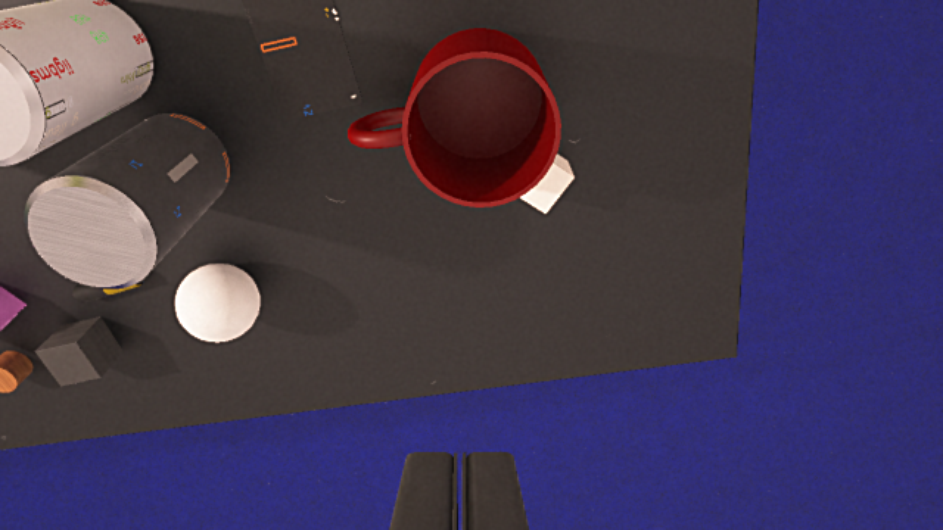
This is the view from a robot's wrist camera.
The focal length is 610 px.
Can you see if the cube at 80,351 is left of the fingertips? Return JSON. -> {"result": true}
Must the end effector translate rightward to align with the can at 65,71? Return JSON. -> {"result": false}
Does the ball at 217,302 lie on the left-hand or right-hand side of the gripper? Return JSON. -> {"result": "left"}
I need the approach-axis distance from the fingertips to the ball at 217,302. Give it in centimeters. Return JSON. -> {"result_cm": 27.6}
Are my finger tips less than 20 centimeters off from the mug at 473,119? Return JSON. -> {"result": false}
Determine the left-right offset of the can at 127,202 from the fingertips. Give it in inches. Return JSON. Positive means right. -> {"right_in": -6.6}
